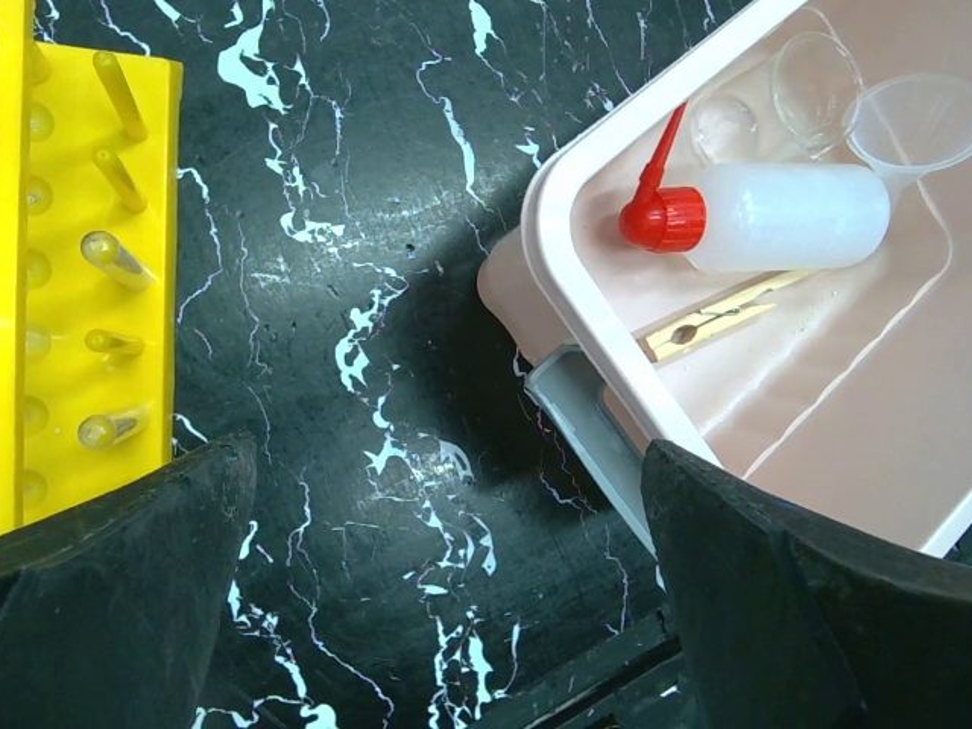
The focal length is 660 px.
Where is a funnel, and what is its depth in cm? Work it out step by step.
Location: (925, 114)
Edge pixels: (891, 79), (947, 166)
Size in pixels = √((947 - 891)² + (166 - 79)²) = 103 px
True size ≈ 5.6 cm
Distance from the camera = focal length · true size / size in pixels = 660 · 5.6 / 103 = 35.9 cm
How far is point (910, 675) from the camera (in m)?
0.06
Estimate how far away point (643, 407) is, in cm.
21.6
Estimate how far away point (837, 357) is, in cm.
38.0
